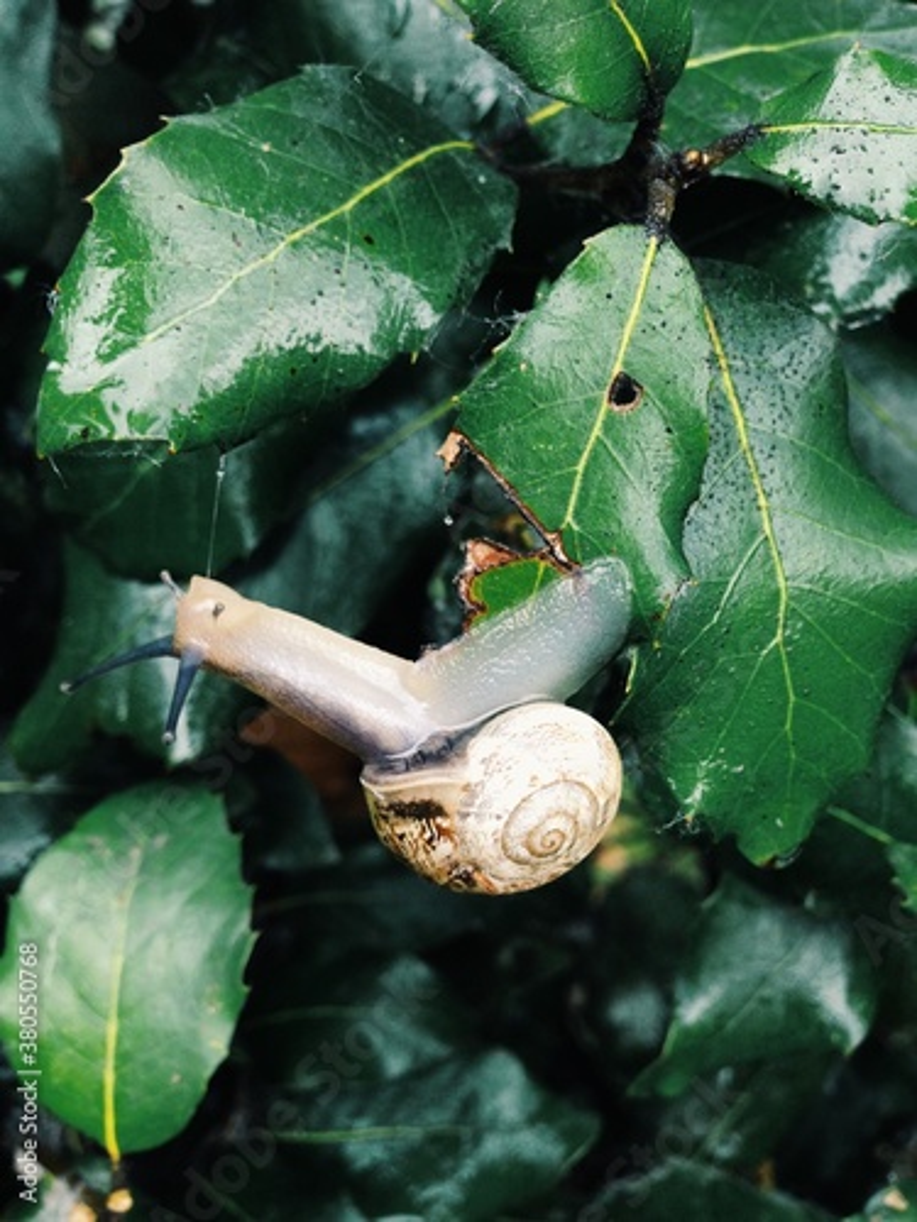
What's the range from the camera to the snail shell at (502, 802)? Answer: 13.9 cm or so.
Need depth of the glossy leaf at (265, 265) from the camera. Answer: About 13.2 cm.
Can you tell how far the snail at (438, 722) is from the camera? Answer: Depth: 14.5 cm.
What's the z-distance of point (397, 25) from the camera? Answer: 15.3 cm from the camera.
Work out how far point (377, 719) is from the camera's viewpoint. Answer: Roughly 14.5 cm.
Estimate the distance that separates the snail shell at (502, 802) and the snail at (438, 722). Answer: My estimate is 0.9 cm.
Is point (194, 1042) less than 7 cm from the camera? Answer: no
